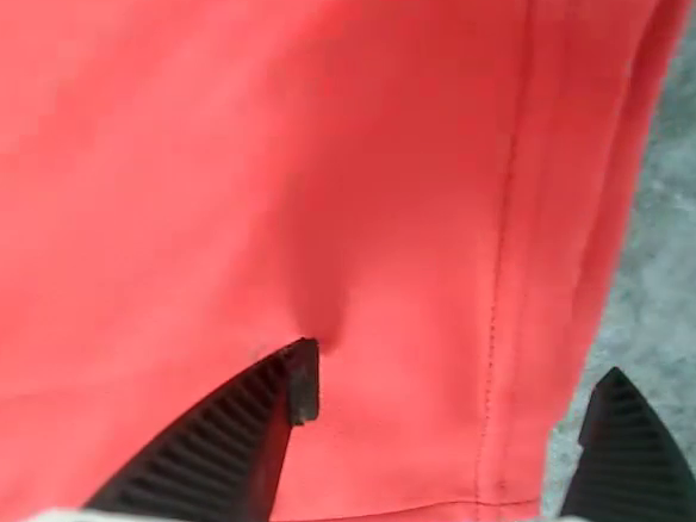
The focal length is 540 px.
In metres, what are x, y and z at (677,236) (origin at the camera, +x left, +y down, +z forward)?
(-0.083, -0.006, 0.135)

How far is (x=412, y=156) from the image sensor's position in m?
0.119

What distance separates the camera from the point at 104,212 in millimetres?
128

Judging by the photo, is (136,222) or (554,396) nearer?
(136,222)

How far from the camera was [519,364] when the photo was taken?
0.468 ft

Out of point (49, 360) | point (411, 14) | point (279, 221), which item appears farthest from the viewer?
point (49, 360)

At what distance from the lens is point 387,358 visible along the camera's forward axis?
14.3 centimetres

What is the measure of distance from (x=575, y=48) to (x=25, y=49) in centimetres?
11.0

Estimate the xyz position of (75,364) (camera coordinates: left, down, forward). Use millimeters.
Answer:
(75, 28, 148)

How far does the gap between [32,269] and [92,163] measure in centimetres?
3.4

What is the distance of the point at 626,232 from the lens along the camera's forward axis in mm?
133

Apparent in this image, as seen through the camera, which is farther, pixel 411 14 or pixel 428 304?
pixel 428 304

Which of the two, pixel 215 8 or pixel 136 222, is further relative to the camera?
pixel 136 222

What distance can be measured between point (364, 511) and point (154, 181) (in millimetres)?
120

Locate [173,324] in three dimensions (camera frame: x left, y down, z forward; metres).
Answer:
(0.046, 0.017, 0.141)

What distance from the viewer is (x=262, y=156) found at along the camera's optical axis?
0.392 ft

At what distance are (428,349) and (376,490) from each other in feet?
0.181

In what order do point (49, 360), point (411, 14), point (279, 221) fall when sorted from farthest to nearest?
point (49, 360) → point (279, 221) → point (411, 14)

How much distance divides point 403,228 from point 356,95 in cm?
3.2

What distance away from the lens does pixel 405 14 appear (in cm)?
10.5

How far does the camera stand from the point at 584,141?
0.116 metres

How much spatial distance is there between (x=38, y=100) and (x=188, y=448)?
0.260 ft

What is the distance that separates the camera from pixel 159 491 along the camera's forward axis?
0.273 ft
